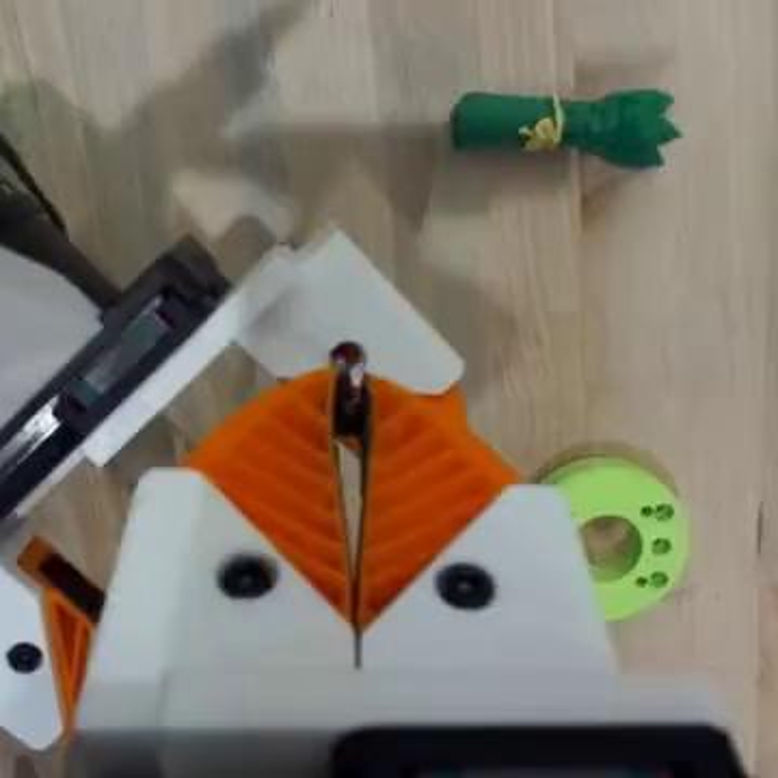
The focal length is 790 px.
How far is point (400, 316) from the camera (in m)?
0.209
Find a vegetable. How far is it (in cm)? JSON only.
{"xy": [567, 124], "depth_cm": 34.7}
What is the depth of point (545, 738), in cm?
9.6
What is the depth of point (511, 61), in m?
0.360
